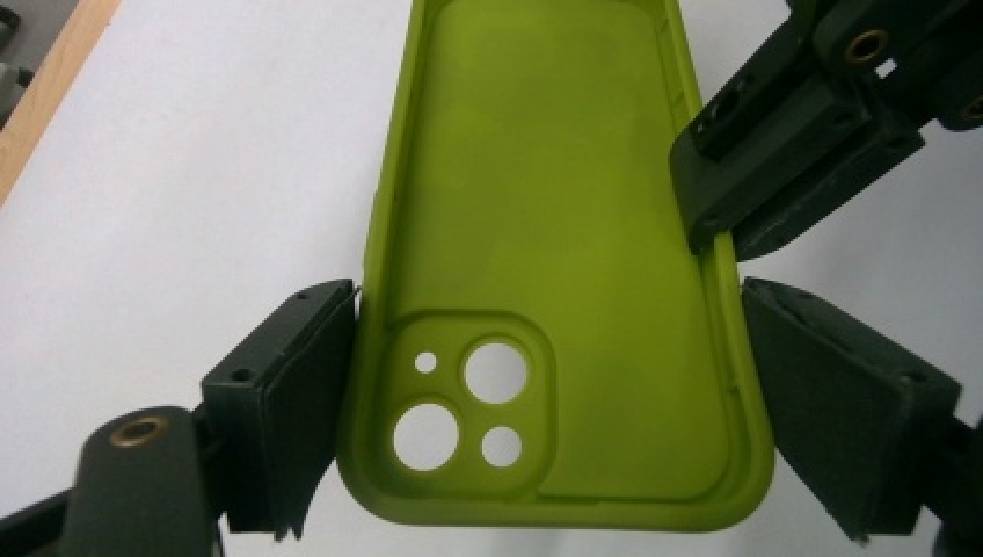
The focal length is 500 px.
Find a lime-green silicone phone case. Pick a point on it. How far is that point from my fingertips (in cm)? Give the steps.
Where the fingertips would meet: pixel (535, 311), depth ≈ 11.4 cm
Lime-green silicone phone case: pixel (529, 258), depth ≈ 9.8 cm
Ahead = object depth - fingertip depth = 9.8 - 11.4 = -1.6 cm
Right of the fingertips ≈ -0.2 cm
Down from the fingertips ≈ -1.1 cm
Distance = sqrt(ahead^2 + right^2 + down^2) = sqrt((-1.6)^2 + (-0.2)^2 + (-1.1)^2) = 2.0 cm
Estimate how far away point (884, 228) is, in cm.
16.5
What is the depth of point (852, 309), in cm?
16.2
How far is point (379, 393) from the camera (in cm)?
8.7
